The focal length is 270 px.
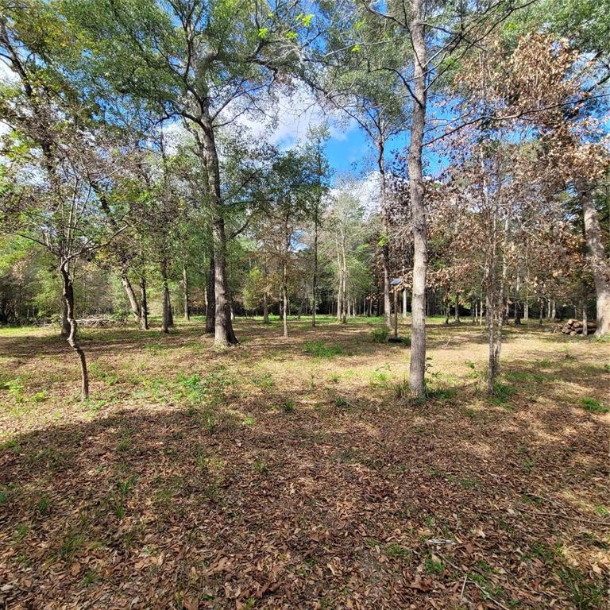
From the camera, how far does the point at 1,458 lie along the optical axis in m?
3.62

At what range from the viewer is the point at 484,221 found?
18.8ft

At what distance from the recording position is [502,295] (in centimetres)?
619

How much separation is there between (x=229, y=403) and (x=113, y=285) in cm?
3121

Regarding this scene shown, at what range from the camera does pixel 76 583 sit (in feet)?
6.98

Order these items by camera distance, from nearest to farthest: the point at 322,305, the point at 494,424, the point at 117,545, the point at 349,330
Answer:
the point at 117,545 → the point at 494,424 → the point at 349,330 → the point at 322,305

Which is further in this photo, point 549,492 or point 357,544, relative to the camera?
point 549,492

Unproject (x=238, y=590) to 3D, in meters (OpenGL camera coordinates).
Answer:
(-0.52, -2.24, -2.13)

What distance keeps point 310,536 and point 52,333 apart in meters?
17.3

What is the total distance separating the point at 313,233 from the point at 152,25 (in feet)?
56.8

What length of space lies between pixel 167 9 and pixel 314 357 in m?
12.3

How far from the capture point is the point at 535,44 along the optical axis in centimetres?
528

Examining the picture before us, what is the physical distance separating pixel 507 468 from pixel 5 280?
3622cm

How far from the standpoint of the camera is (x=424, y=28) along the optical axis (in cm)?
546

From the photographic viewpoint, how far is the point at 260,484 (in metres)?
3.35

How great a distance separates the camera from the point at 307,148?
12.0 m

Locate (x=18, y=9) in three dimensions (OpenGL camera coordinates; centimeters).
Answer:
(-912, 940, -866)

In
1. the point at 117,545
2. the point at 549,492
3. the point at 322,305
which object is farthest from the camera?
the point at 322,305

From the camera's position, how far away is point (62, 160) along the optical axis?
4.98m

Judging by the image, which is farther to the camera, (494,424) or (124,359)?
(124,359)

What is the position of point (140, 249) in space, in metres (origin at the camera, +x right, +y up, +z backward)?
(-3.54, 1.20, -5.84)

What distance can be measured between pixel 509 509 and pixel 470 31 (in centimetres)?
667

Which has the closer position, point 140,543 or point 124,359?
point 140,543
